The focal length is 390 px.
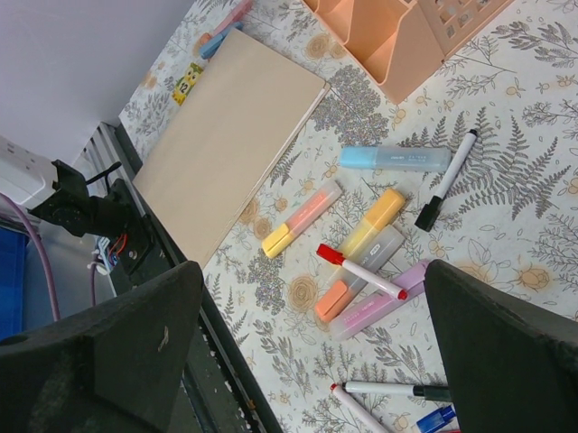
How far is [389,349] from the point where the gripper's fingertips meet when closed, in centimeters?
24.5

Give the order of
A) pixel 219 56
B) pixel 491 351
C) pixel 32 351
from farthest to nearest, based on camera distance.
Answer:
pixel 219 56
pixel 491 351
pixel 32 351

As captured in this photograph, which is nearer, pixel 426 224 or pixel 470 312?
pixel 470 312

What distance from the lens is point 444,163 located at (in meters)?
0.36

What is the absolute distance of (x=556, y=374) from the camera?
64 mm

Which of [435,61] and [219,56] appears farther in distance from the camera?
[219,56]

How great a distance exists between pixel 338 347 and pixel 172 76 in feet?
1.94

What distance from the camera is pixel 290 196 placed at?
18.92 inches

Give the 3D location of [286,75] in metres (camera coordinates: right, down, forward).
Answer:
(-0.002, -0.192, 0.535)

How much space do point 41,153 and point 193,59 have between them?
1.360ft

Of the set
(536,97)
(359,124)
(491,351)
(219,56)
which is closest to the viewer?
(491,351)

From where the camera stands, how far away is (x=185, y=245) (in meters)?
0.57

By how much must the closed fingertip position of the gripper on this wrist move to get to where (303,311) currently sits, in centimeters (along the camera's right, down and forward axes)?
(0.7, 8.4, 27.6)

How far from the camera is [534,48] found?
0.34 meters

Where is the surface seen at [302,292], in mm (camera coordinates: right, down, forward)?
(15, 85, 432)

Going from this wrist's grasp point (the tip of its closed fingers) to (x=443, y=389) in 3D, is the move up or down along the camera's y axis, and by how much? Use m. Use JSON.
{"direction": "down", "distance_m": 0.121}

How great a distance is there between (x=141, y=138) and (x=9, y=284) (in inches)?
17.52

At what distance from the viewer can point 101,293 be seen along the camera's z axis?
685 mm

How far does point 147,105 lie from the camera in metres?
0.77

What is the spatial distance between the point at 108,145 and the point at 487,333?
0.86 m

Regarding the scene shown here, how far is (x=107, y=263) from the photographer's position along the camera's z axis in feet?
2.28

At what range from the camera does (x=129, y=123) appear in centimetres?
79.4

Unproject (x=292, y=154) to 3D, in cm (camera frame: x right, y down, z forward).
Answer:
(0.5, -7.8, 49.8)

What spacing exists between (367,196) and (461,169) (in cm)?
10.0

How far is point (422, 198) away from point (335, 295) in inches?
5.07

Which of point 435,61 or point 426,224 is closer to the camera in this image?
point 426,224

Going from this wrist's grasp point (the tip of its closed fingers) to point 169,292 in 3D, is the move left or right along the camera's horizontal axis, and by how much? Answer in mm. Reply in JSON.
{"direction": "left", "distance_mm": 45}
